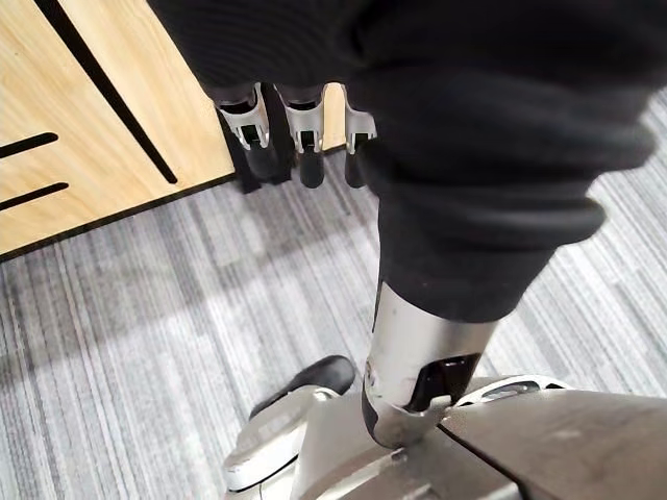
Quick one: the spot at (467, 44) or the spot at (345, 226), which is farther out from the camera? The spot at (345, 226).
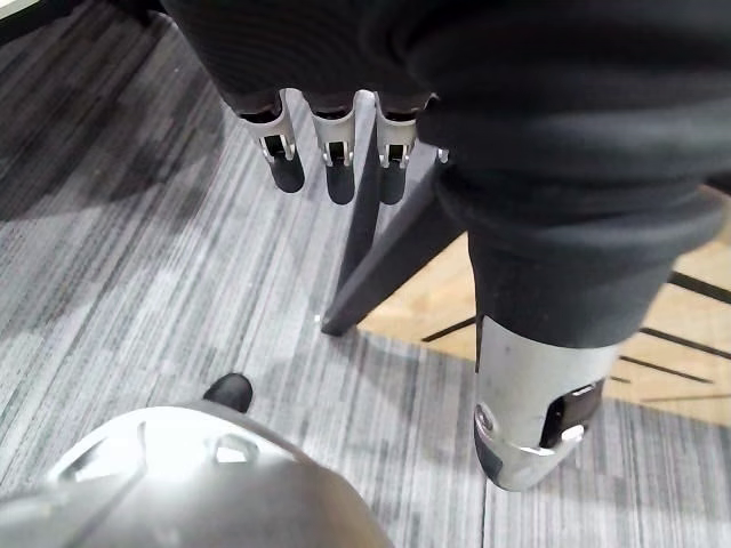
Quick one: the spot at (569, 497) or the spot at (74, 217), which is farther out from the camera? The spot at (569, 497).
